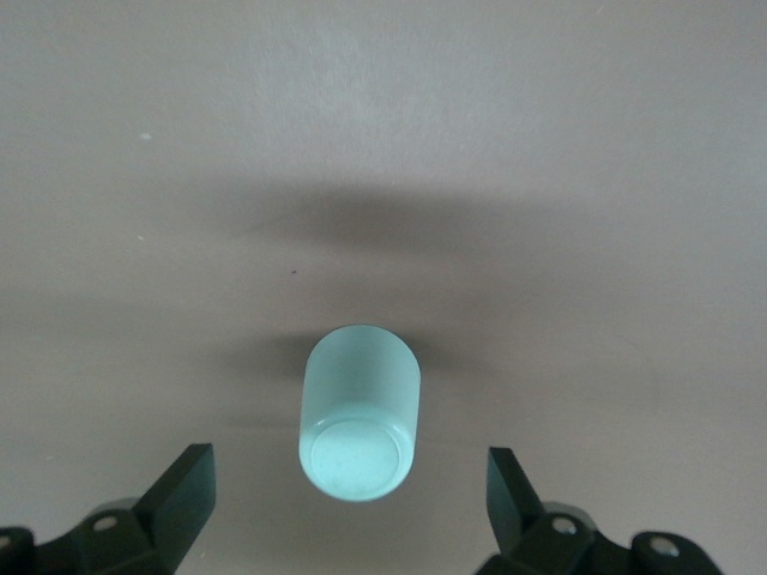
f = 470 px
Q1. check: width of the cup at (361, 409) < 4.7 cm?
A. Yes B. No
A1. B.

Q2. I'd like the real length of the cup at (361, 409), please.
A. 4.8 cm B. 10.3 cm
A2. B.

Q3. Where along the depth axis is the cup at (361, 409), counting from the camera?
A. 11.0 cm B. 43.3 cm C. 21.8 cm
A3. C.

